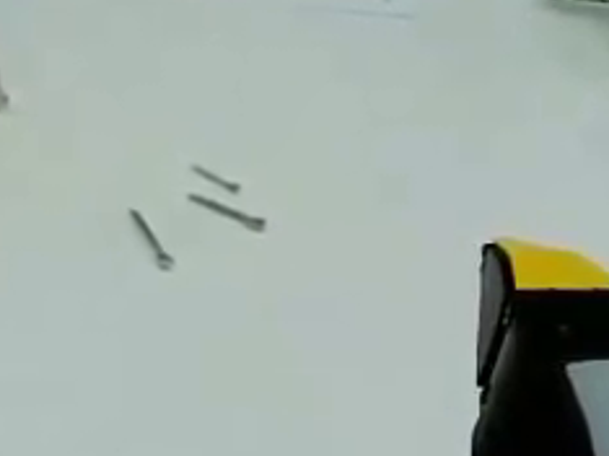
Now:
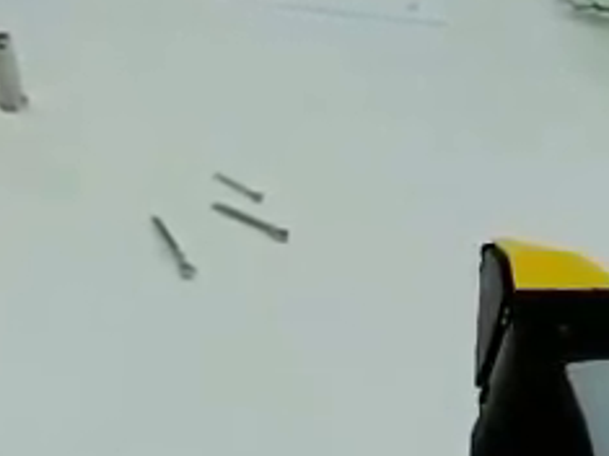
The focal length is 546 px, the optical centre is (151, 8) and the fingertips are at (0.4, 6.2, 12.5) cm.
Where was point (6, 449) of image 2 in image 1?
out of view
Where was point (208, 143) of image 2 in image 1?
[186, 137]
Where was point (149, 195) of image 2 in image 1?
[127, 190]
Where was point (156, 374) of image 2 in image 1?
[140, 366]
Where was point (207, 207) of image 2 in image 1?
[184, 198]
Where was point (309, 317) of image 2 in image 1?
[291, 307]
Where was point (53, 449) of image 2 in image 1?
[41, 442]
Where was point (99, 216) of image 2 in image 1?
[80, 212]
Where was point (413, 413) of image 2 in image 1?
[411, 412]
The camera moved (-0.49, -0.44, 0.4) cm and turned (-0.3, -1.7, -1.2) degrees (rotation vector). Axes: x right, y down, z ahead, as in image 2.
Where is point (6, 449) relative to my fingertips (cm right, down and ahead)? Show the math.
In image 1: out of view, so can't triangulate
Estimated depth ≈ 17.1 cm
Right of the camera ≈ -6.2 cm
Down from the camera ≈ 19.0 cm
From the fingertips = (right, down, depth) − fingertips = (-6.2, 19.0, 17.1) − (0.4, 6.2, 12.5) = (-6.6, 12.8, 4.6) cm
Between the fingers? no
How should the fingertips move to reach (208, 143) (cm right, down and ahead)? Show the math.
In image 1: (186, 137)
Lens distortion: small
Without the rotation = (186, 137) rotated by (0.3, 1.7, 1.2) degrees = (200, 135)
Disparity in x = 200 − 208 = -8 px, too small to triangulate
Estimated depth ≈ 37.6 cm
Right of the camera ≈ 4.0 cm
Down from the camera ≈ 9.6 cm
From the fingertips = (right, down, depth) − fingertips = (4.0, 9.6, 37.6) − (0.4, 6.2, 12.5) = (3.6, 3.4, 25.1) cm
Between the fingers? no
